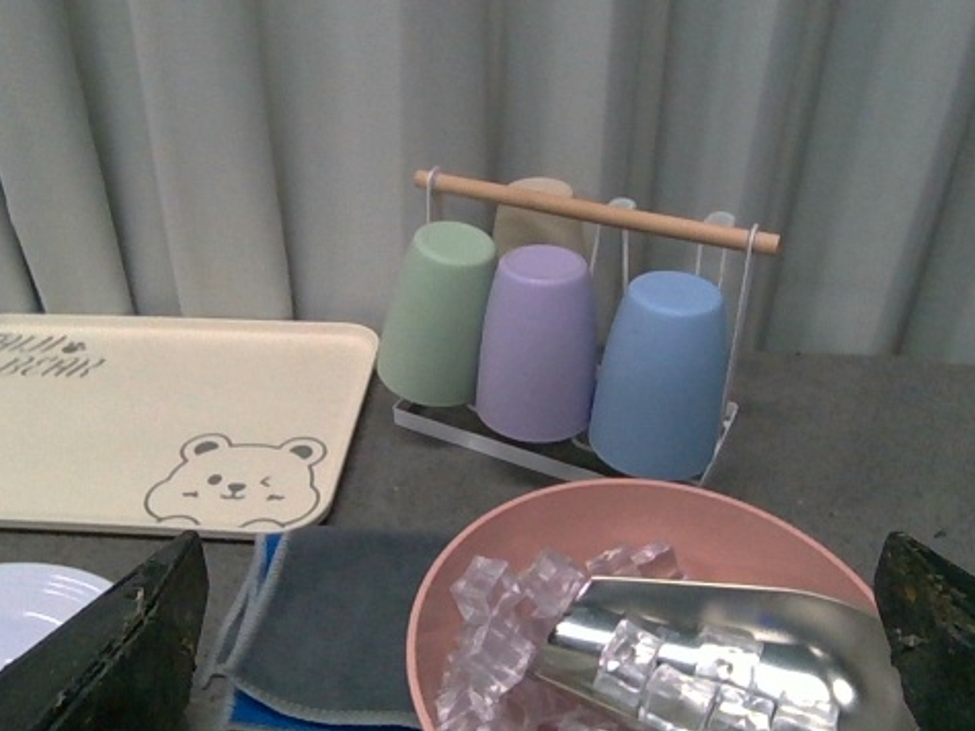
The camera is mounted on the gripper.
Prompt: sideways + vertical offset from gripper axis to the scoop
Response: right: 0.090 meters; down: 0.193 meters

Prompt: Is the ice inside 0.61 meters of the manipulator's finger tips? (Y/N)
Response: Y

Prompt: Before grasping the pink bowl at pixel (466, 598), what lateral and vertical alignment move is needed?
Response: left: 0.005 meters; down: 0.200 meters

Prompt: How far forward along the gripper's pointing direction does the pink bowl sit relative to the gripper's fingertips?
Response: around 0.189 meters

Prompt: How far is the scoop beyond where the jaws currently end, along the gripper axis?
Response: around 0.149 meters

